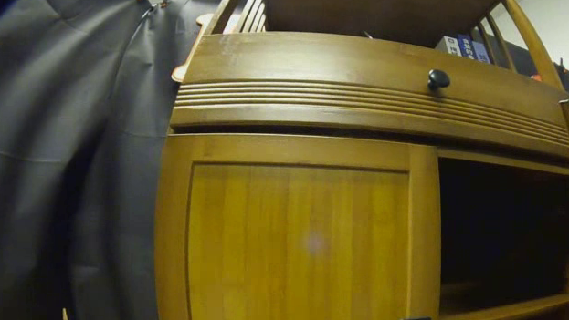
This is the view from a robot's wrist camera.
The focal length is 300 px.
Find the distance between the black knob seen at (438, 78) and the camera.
Depth: 27.9cm.

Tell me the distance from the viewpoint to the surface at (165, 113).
Close to 73.3cm.

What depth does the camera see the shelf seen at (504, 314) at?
The depth is 21.5cm.

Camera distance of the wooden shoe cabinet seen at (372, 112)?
28.0cm, roughly.

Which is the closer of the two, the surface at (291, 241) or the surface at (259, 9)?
That's the surface at (291, 241).

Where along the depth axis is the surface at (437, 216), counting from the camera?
Somewhere near 24.6cm.

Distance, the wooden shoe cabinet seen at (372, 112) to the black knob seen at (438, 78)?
9.3cm

